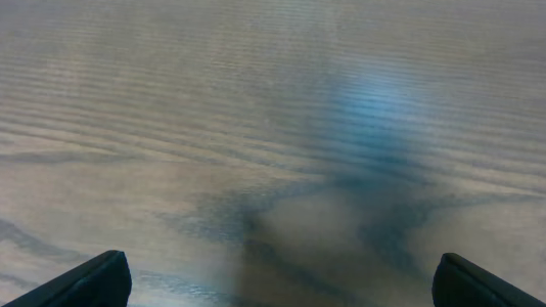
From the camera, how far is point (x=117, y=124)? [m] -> 0.233
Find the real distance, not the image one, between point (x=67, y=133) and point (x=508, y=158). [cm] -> 29.3
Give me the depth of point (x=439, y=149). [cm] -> 21.0
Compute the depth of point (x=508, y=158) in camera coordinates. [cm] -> 20.5
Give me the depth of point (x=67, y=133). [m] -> 0.232
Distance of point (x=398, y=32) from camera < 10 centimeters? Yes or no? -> no
